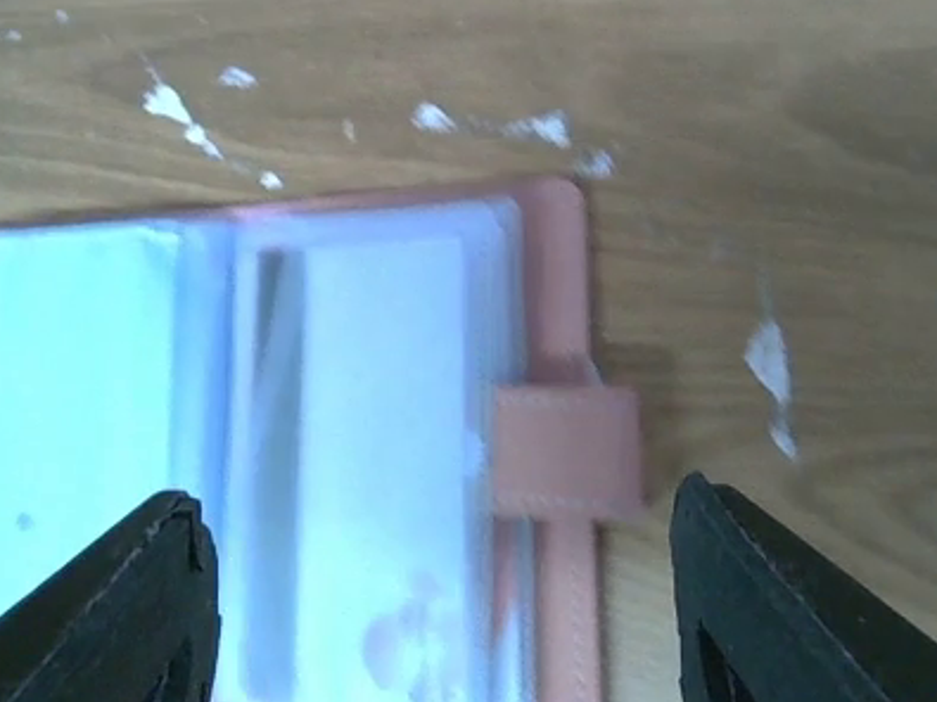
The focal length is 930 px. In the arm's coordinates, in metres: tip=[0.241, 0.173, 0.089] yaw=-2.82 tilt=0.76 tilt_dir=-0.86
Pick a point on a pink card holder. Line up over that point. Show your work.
Pink card holder: at (354, 371)
Spot straight below the gripper: (579, 500)
Error right in the picture: about -0.042 m
Error up in the picture: about 0.023 m
Picture right, in the arm's axes = (cos(yaw), sin(yaw)) = (cos(-2.82), sin(-2.82)) = (-0.949, -0.316)
Picture up, in the arm's axes = (-sin(yaw), cos(yaw)) = (0.316, -0.949)
Move = error right * picture right + error up * picture up = -0.042 * (-0.949, -0.316) + 0.023 * (0.316, -0.949) = (0.047, -0.009) m
Target = tip + move = (0.241, 0.173) + (0.047, -0.009) = (0.288, 0.164) m
Length of the move = sqrt(0.047^2 + (-0.009)^2) = 0.048 m
Lined up before moving (within 0.02 m)? 0.048 >= 0.02, so no
